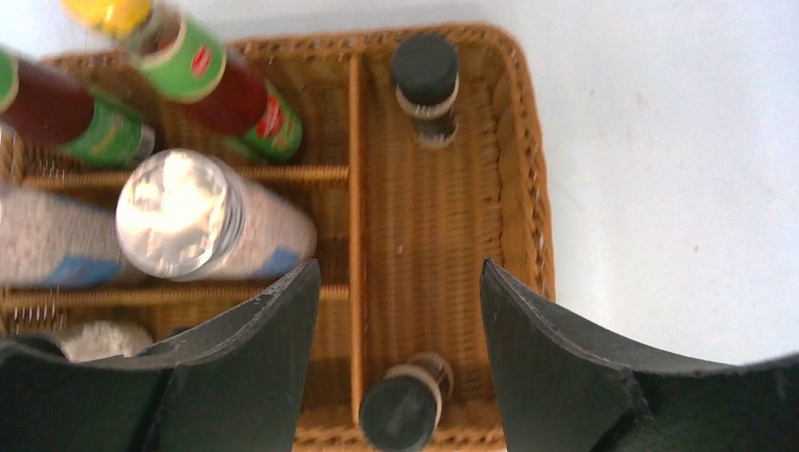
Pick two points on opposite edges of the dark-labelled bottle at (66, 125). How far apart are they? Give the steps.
True size: about 4.5 cm
Opposite edges: (57, 149), (82, 86)
Apparent size = sqrt((82 - 57)^2 + (149 - 86)^2) = 68 px
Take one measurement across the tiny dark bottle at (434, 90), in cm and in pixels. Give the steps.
True size: about 3.8 cm
Opposite edges: (396, 90), (458, 90)
Apparent size = 458 - 396 = 62 px
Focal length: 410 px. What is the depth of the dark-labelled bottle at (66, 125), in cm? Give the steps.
Distance from the camera = focal length * true size / apparent size = 410 * 4.5 / 68 = 27.1 cm
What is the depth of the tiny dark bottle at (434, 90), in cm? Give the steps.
Distance from the camera = focal length * true size / apparent size = 410 * 3.8 / 62 = 25.1 cm
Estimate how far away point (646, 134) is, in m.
0.33
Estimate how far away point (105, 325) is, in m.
0.31
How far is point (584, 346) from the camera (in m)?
0.08
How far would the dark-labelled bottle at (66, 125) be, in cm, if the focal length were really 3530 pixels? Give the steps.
Distance from the camera = focal length * true size / apparent size = 3530 * 4.5 / 68 = 233.6 cm
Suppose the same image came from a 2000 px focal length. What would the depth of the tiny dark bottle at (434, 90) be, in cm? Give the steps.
Distance from the camera = focal length * true size / apparent size = 2000 * 3.8 / 62 = 122.6 cm
